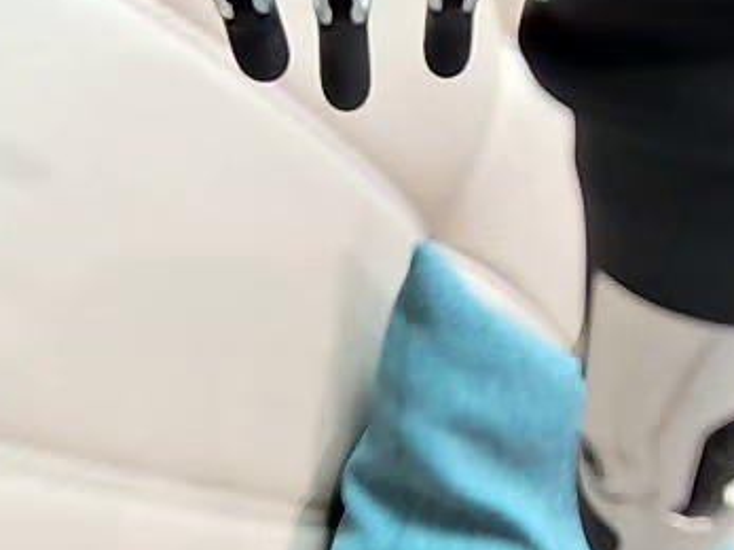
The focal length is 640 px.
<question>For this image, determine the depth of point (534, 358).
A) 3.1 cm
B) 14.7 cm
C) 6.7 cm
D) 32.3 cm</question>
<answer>D</answer>
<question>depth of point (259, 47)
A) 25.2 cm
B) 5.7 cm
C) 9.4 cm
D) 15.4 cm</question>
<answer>D</answer>
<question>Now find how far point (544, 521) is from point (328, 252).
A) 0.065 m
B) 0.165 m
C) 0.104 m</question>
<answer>B</answer>
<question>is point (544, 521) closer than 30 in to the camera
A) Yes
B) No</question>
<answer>A</answer>
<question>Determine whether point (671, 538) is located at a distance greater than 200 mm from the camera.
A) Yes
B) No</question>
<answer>B</answer>
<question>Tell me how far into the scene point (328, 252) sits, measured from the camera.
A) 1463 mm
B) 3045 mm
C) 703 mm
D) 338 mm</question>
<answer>D</answer>
